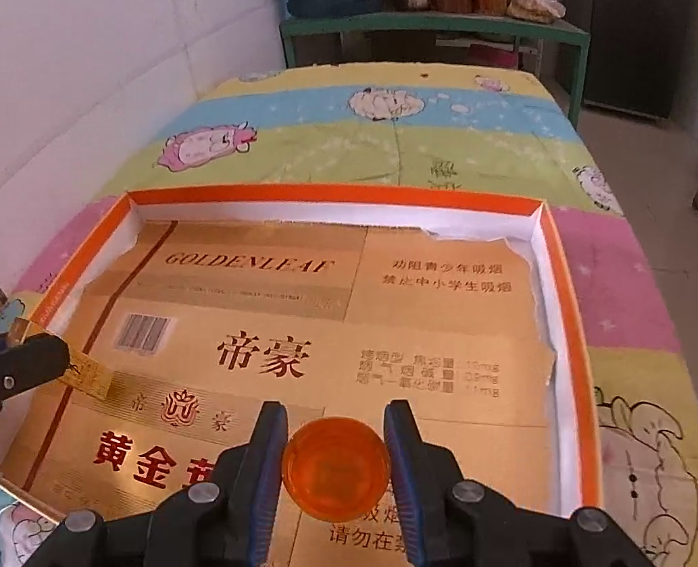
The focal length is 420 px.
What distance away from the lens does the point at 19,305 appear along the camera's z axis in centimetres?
25.5

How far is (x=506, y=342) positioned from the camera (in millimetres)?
199

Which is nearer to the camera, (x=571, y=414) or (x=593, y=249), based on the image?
(x=571, y=414)

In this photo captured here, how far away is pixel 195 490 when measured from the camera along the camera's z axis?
2.92 inches

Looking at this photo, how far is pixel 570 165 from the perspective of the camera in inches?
13.06

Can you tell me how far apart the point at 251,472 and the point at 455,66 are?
2.061ft

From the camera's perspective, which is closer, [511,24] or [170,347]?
[170,347]

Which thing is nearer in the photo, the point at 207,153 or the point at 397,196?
the point at 397,196

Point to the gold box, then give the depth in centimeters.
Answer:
[88,373], 18.4 centimeters

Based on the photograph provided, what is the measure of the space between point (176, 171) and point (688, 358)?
1.08 m

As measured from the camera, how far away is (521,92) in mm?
470

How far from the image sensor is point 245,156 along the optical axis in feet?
1.24

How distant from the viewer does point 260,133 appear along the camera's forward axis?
0.41m

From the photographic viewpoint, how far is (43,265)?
29.2cm

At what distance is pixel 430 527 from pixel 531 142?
383 mm

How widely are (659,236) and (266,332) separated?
1.33 m

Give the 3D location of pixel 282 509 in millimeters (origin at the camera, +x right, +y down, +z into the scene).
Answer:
(-27, 94, 152)

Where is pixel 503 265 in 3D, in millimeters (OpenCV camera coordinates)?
(92, -11, 237)
